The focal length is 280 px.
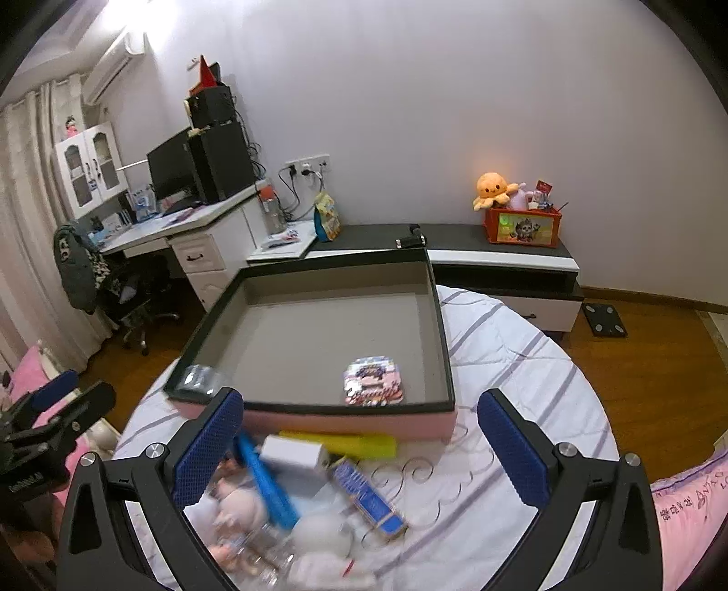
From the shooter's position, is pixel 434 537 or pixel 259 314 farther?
pixel 259 314

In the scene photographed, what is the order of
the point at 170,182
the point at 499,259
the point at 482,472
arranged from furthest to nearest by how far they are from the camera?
1. the point at 170,182
2. the point at 499,259
3. the point at 482,472

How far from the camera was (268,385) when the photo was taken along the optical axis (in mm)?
289

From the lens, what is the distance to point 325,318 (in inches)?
14.32

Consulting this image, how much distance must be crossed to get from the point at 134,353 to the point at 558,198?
274.4 cm

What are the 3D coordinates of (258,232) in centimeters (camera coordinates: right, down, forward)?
(-50.7, -40.4, 132.5)

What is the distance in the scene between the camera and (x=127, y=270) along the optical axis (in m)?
1.36

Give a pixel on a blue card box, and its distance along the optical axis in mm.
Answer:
(367, 498), 176 mm

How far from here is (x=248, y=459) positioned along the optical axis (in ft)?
0.67

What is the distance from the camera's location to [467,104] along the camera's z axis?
2.908 ft

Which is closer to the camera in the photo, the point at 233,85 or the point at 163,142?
the point at 233,85

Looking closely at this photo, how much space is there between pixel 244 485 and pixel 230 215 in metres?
1.18

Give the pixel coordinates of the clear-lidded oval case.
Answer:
[201,378]

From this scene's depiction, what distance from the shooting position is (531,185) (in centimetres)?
102.6

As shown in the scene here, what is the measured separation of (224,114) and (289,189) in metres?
0.55

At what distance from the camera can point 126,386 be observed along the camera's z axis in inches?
50.61

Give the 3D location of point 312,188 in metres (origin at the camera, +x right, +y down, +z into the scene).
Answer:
(-0.233, -0.629, 1.324)

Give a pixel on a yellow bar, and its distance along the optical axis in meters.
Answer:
[346, 443], 0.208 meters

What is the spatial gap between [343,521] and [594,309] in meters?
1.66

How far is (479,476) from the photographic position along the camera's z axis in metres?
0.18
